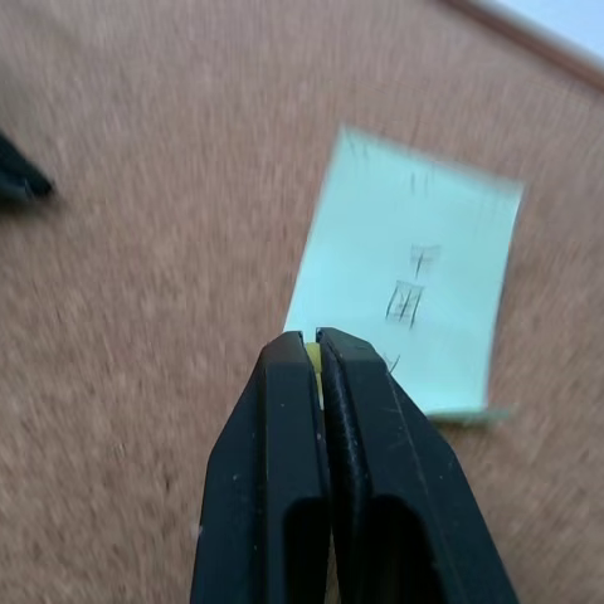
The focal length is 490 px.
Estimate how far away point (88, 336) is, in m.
0.117
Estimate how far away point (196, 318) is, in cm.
12.2
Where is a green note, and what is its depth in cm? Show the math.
Pixel: (405, 257)
Edge pixels: (306, 247), (497, 304)
Apparent size = √((497 - 306)² + (304 - 247)²) = 199 px
Actual size ≈ 5.4 cm
Distance = focal length · actual size / apparent size = 490 · 5.4 / 199 = 13.3 cm
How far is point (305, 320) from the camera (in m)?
0.124
